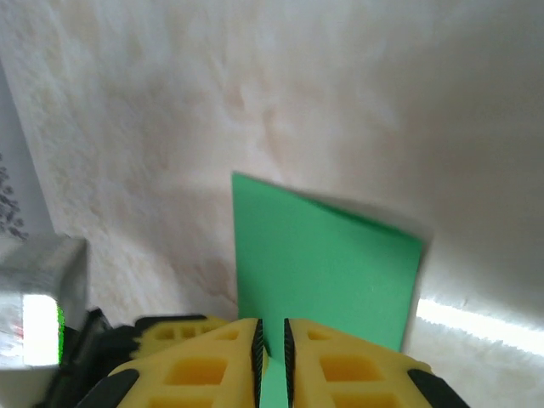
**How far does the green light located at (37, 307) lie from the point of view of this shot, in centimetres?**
I'd say 12.8 cm.

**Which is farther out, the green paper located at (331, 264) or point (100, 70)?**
It's point (100, 70).

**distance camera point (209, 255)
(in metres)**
Around 0.201 m.

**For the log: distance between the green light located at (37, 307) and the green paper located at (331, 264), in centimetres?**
Just about 11.5 cm.

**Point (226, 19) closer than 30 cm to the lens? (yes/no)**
Yes.

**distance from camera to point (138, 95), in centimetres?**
Maybe 21.4 cm.

